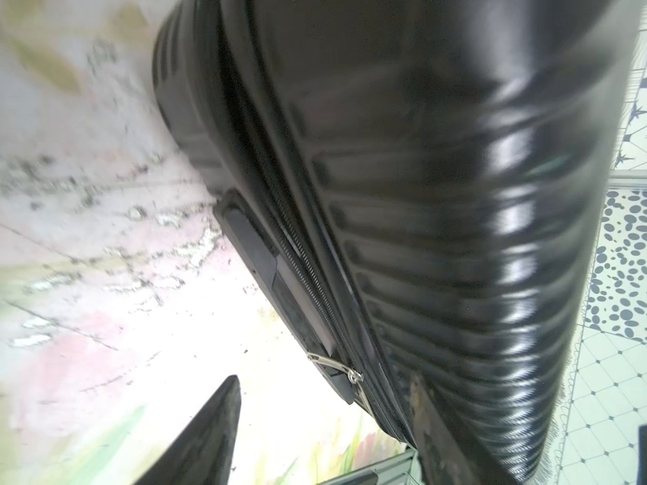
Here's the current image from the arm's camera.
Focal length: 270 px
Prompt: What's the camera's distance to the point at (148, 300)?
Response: 19.4 cm

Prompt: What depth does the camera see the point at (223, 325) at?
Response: 23.8 cm

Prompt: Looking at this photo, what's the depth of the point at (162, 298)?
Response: 20.0 cm

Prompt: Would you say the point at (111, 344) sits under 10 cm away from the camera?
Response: Nope

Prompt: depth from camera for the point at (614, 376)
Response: 58.0 cm

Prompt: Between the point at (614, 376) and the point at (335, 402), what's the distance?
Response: 64.8 cm

